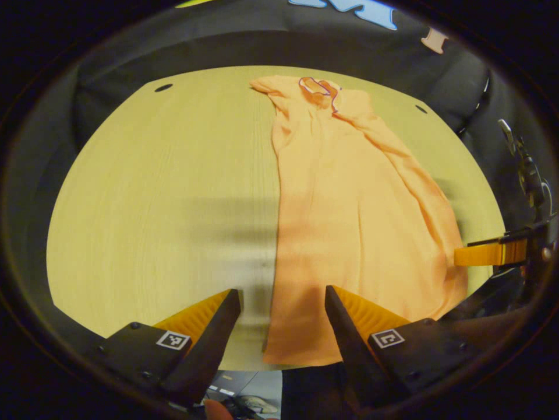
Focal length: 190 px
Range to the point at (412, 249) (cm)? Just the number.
18.3
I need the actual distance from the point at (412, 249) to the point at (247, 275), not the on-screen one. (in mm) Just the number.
196
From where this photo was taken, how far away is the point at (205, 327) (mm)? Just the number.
79
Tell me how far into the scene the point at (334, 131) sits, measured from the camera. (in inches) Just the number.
10.7
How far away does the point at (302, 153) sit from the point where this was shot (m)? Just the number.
0.236
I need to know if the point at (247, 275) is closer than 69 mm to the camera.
No
